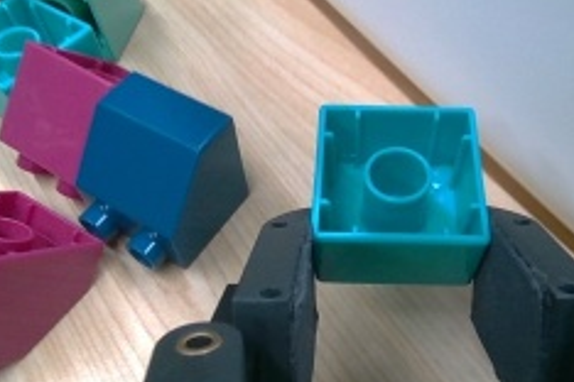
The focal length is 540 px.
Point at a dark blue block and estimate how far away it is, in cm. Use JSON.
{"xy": [160, 172], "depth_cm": 12.3}
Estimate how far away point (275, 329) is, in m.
0.071
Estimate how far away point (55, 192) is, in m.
0.150
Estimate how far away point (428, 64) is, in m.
0.152
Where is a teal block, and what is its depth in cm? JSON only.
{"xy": [398, 211], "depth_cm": 9.4}
